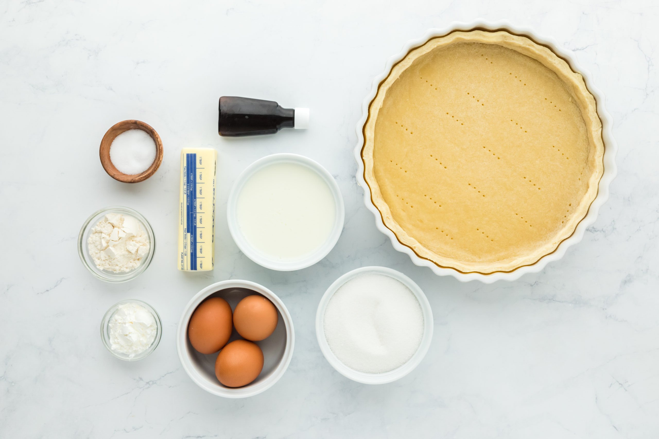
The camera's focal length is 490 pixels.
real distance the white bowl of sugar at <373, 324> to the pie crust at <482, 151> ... 196 mm.
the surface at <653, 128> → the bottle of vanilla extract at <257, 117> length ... 414 mm.
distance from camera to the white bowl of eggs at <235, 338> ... 487 mm.
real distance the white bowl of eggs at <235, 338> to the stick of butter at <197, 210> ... 134 mm.
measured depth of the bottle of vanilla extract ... 489 mm.
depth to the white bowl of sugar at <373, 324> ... 474 mm.
